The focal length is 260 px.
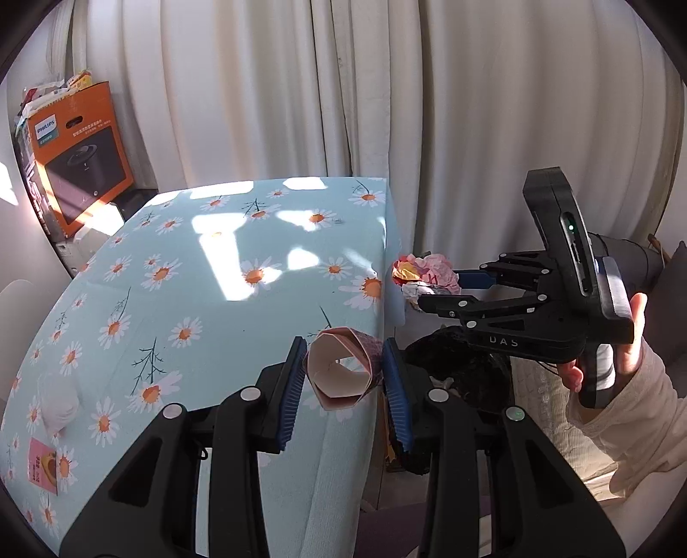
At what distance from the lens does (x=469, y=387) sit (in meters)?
0.532

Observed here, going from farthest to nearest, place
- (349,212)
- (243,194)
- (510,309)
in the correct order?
(243,194), (349,212), (510,309)

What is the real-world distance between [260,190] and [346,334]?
0.438 metres

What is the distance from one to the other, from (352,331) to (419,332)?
1032mm

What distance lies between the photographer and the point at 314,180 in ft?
1.579

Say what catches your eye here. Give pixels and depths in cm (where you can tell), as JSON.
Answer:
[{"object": "pink card", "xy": [43, 466]}, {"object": "pink carton", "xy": [344, 371]}, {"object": "daisy-print table", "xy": [206, 275], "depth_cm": 29.8}, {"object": "white crumpled tissue", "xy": [60, 404]}]

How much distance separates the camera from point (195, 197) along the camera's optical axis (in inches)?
19.34

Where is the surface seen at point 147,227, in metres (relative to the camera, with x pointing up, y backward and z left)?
(0.105, -0.423, 0.396)

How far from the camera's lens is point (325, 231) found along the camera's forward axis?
345 millimetres

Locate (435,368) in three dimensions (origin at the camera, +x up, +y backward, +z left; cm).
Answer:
(-20.9, -57.3, -21.9)

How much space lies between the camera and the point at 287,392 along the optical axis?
0.274 feet

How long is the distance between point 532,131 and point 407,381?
33.86 inches

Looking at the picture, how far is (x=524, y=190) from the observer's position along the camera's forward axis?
4.22 inches

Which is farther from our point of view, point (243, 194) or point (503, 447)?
point (243, 194)

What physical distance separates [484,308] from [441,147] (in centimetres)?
65.7

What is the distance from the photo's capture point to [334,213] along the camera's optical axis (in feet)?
1.246

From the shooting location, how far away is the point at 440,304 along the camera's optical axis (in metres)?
0.205

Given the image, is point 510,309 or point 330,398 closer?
point 330,398
